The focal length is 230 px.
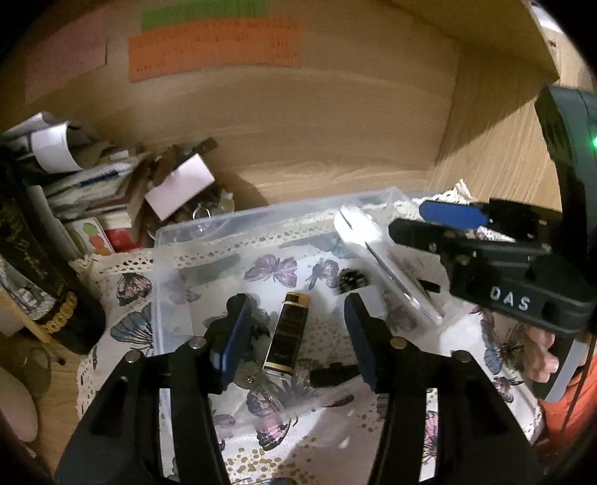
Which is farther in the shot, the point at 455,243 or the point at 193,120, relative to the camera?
the point at 193,120

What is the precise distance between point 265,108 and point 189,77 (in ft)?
0.34

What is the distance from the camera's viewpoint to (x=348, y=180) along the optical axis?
1.204 feet

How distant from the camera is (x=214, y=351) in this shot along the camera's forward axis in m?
0.07

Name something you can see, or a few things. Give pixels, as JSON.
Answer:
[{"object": "small key ring", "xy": [248, 375]}, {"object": "clear plastic bin", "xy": [209, 231]}]

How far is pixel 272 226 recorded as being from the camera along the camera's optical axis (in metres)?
0.27

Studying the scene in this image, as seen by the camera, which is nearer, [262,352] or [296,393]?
[296,393]

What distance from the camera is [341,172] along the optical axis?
0.35m

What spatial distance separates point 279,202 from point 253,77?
0.613 feet

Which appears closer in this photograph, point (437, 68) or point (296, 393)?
point (296, 393)

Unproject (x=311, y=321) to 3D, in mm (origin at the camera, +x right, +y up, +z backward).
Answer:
(12, -73, -198)

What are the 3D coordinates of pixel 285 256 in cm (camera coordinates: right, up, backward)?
(-1.5, -1.8, -25.6)

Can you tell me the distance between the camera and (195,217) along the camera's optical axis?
22.3cm

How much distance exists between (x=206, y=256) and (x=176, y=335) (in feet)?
0.29

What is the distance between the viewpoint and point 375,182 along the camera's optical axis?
0.39 meters

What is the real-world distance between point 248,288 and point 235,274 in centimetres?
2.3

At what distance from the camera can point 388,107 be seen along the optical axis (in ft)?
0.98

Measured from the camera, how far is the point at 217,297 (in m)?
0.21
